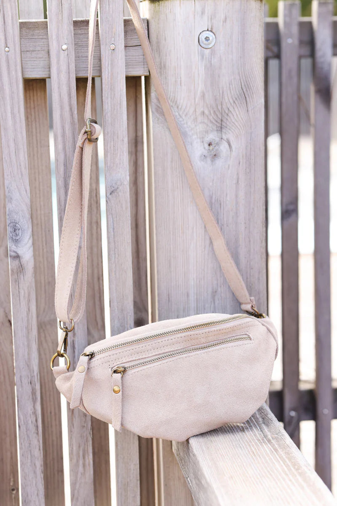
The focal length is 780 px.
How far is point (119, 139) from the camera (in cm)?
93.0
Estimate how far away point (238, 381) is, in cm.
86.1
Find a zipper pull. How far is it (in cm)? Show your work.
Pixel: (117, 396)
Opposite edges: (116, 430), (118, 365)
Size in pixels = sqrt((118 - 116)**2 + (430 - 365)**2) = 65 px
Actual size ~ 6.9 cm
Distance from the camera = focal length * actual size / size in pixels = 780 * 6.9 / 65 = 82.8 cm
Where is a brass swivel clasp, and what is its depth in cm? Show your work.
Pixel: (63, 345)
Opposite edges: (52, 370), (70, 318)
Size in pixels = sqrt((70 - 52)**2 + (370 - 318)**2) = 55 px
Actual size ~ 6.1 cm
Distance from the camera = focal length * actual size / size in pixels = 780 * 6.1 / 55 = 86.5 cm
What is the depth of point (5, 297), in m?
1.012
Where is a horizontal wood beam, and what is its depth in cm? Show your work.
Pixel: (80, 42)
Opposite edges: (22, 47), (142, 52)
Size in pixels = sqrt((142 - 22)**2 + (52 - 47)**2) = 120 px
Actual size ~ 14.4 cm
Distance from the camera = focal length * actual size / size in pixels = 780 * 14.4 / 120 = 93.6 cm
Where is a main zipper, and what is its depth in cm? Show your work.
Pixel: (164, 334)
Opposite edges: (81, 353), (248, 317)
Size in pixels = sqrt((248 - 81)**2 + (353 - 317)**2) = 171 px
Actual size ~ 18.8 cm
Distance from the camera = focal length * actual size / size in pixels = 780 * 18.8 / 171 = 85.8 cm
